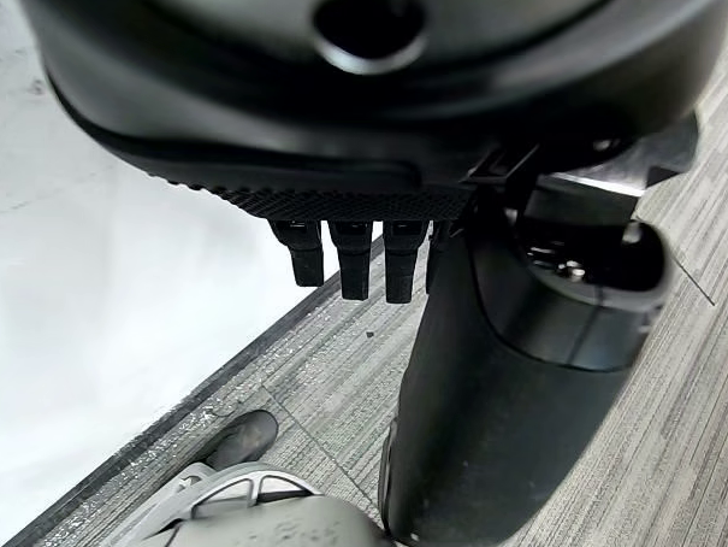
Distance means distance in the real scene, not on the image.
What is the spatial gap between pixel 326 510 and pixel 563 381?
0.351ft

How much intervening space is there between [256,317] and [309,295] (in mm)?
115

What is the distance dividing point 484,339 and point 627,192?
0.103 ft

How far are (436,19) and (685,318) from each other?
1.208 meters

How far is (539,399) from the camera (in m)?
0.062

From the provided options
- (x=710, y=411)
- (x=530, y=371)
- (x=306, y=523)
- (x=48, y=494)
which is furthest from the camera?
(x=710, y=411)

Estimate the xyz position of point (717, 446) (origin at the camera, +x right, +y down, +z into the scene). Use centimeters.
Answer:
(85.0, 41.5, 81.2)

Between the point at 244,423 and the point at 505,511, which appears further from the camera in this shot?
the point at 244,423

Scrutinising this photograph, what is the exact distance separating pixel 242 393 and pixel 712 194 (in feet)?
4.819

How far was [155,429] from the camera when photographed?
52.4cm

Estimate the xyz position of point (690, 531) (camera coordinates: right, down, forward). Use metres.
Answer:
(0.699, 0.554, 0.721)

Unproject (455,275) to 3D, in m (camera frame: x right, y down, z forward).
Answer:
(0.017, 0.000, 0.066)

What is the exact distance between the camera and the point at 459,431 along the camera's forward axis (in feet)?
0.240

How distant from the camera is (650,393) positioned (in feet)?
2.616

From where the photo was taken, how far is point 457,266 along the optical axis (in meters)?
0.066

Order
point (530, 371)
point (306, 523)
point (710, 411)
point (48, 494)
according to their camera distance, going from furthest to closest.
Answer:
point (710, 411) → point (48, 494) → point (306, 523) → point (530, 371)

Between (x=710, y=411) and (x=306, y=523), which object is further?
(x=710, y=411)

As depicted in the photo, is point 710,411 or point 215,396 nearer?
point 215,396

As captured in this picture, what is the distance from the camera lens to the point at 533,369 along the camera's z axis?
5.9 centimetres

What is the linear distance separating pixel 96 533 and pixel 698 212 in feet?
5.121

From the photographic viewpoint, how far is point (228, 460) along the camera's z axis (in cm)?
53.3

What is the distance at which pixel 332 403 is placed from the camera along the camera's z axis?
1.972ft

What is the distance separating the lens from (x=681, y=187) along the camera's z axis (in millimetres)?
1064
